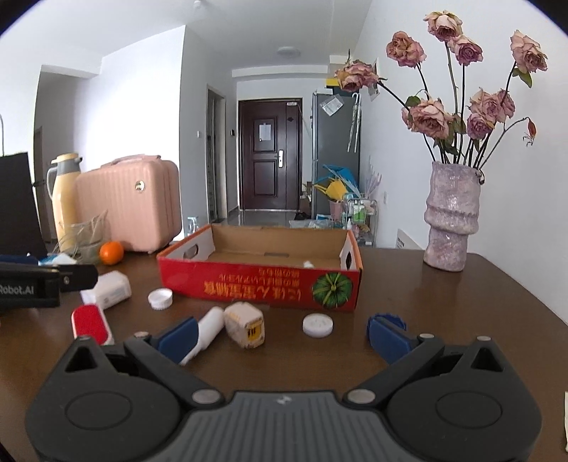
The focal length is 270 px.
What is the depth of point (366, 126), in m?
2.411
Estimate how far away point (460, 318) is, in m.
0.350
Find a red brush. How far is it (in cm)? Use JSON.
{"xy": [91, 322], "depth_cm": 28.5}
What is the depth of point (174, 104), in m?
2.352
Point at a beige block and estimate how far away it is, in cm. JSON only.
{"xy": [245, 329], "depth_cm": 29.6}
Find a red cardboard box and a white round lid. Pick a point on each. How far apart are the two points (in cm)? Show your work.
Red cardboard box: at (263, 284), depth: about 38.7 cm
White round lid: at (318, 325), depth: about 34.1 cm
Offset across the image: about 9.1 cm
Depth offset = 38.7 - 34.1 = 4.6 cm
Total distance = sqrt(offset across the image^2 + depth offset^2) = sqrt(9.1^2 + 4.6^2) = 10.2 cm
